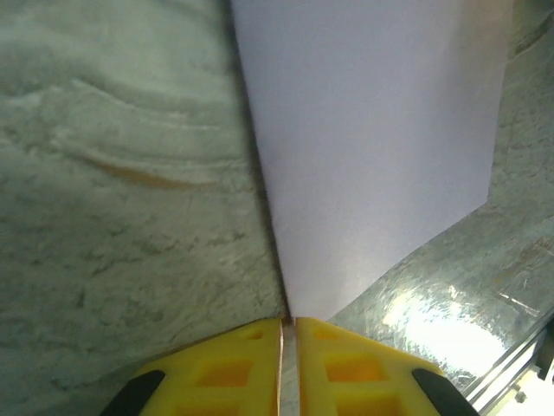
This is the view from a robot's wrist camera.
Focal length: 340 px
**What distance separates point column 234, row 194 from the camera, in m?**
The depth is 0.071 metres.

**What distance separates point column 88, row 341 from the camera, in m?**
The depth is 0.064 metres.

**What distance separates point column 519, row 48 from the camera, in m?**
The depth is 0.114 metres.

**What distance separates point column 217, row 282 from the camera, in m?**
The depth is 0.076 metres.

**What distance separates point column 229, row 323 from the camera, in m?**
The depth is 0.082 metres.

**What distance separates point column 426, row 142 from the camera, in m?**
The depth is 0.102 metres.

